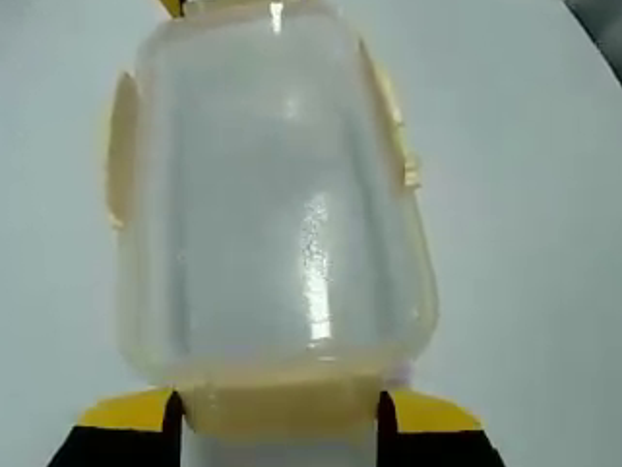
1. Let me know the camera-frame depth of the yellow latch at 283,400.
11.5 centimetres
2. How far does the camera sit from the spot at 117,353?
19.1 centimetres
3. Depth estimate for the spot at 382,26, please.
26.8 centimetres
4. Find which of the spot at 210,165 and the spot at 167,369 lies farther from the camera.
the spot at 210,165
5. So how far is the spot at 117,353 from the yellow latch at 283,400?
12.0 centimetres
